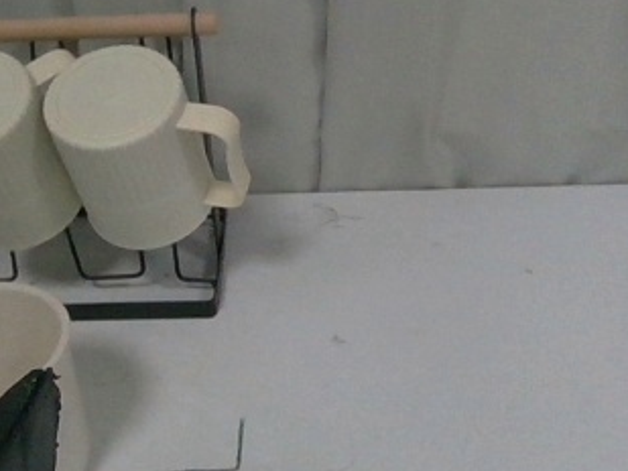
Operator: Work out whether the spot at (618, 45) or the spot at (135, 380) is the more distant one.
Robot: the spot at (618, 45)
Operator: distance camera the spot at (72, 378)
Round it.
Robot: approximately 37 centimeters
Operator: In the actual world, the spot at (379, 319) is how far from the spot at (68, 340)? Round it.
Robot: approximately 21 centimeters
